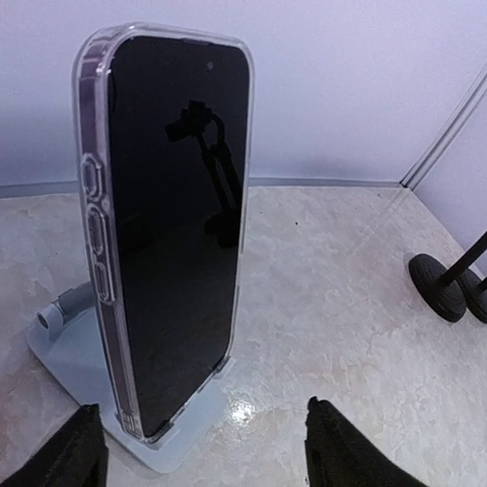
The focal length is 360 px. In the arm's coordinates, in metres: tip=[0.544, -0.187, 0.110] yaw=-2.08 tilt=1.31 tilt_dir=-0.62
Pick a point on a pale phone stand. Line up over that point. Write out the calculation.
Pale phone stand: at (83, 380)
Spot straight below the gripper: (134, 476)
Offset right in the image ≈ -0.034 m
Offset up in the image ≈ 0.048 m
Image right, in the arm's axes = (cos(yaw), sin(yaw)) = (cos(-2.08), sin(-2.08)) = (-0.487, -0.873)
Image up, in the arm's axes = (-sin(yaw), cos(yaw)) = (0.873, -0.487)
Move = offset right × image right + offset up × image up = -0.034 × (-0.487, -0.873) + 0.048 × (0.873, -0.487) = (0.058, 0.006) m
New position = tip + move = (0.544, -0.187) + (0.058, 0.006) = (0.602, -0.181) m
Distance to move = √(0.058² + 0.006²) = 0.058 m
Already lined up (within 0.02 m)? 0.058 ≥ 0.02, so no
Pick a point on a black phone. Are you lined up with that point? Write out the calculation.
Black phone: at (170, 217)
Spot straight below the gripper: (134, 476)
Offset right in the image ≈ -0.022 m, ignoring height (the point only appears right of the landing spot because of the viewpoint)
Offset up in the image ≈ 0.046 m
Image right, in the arm's axes = (cos(yaw), sin(yaw)) = (cos(-2.08), sin(-2.08)) = (-0.487, -0.873)
Image up, in the arm's axes = (-sin(yaw), cos(yaw)) = (0.873, -0.487)
Move = offset right × image right + offset up × image up = -0.022 × (-0.487, -0.873) + 0.046 × (0.873, -0.487) = (0.051, -0.003) m
New position = tip + move = (0.544, -0.187) + (0.051, -0.003) = (0.595, -0.190) m
Distance to move = √(0.051² + (-0.003)²) = 0.051 m
Lined up (within 0.02 m)? 0.051 ≥ 0.02, so no
